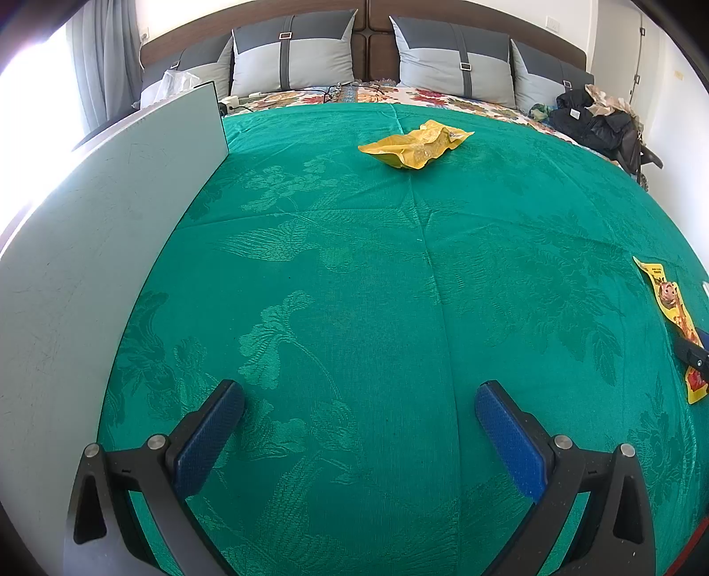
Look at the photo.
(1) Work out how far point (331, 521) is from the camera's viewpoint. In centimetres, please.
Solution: 7.9 centimetres
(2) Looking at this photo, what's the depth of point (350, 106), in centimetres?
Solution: 38.1 centimetres
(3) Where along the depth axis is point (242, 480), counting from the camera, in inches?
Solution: 3.4 inches
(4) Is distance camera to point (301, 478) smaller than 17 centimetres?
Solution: Yes
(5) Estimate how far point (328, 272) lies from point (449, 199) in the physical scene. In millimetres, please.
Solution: 121 millimetres
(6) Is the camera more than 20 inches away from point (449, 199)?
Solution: No
